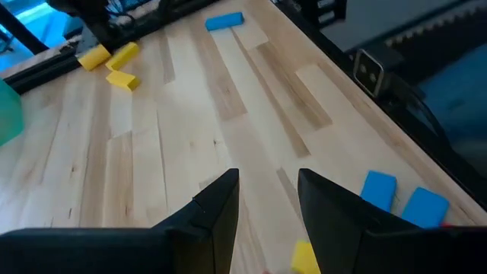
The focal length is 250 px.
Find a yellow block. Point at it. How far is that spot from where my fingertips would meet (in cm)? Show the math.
Where the fingertips would meet: pixel (268, 182), depth ≈ 11.0 cm
Yellow block: pixel (127, 52), depth ≈ 52.2 cm
Ahead = object depth - fingertip depth = 52.2 - 11.0 = 41.2 cm
Right of the fingertips ≈ -26.2 cm
Down from the fingertips ≈ -20.3 cm
Total distance = √(ahead² + right² + down²) = √(41.2² + (-26.2)² + (-20.3)²) = 52.9 cm
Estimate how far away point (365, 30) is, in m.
1.450
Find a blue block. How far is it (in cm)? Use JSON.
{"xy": [427, 206], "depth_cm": 19.9}
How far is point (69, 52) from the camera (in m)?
0.590
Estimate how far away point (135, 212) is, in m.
0.296
